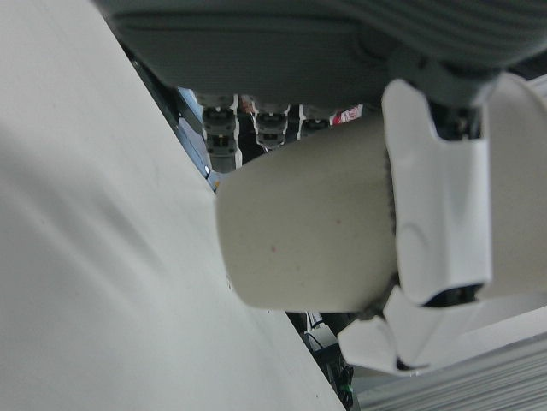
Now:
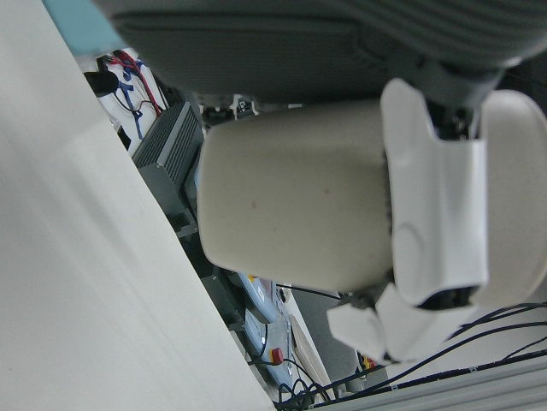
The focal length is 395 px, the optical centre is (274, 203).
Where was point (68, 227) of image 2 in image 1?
out of view
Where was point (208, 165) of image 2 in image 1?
moved
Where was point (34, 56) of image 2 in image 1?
out of view
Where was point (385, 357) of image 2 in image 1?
on the gripper
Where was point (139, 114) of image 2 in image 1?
out of view
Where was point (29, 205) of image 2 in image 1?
out of view
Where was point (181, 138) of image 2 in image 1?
out of view
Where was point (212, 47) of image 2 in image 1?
on the gripper
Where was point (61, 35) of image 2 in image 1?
out of view
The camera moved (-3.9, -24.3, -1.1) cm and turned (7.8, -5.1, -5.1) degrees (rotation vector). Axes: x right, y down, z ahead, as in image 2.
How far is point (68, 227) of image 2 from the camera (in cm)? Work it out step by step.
In image 1: out of view, so can't triangulate
Estimated depth ≈ 28.4 cm
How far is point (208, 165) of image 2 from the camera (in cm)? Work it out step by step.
In image 1: it moved, so can't triangulate
Estimated depth ≈ 11.9 cm
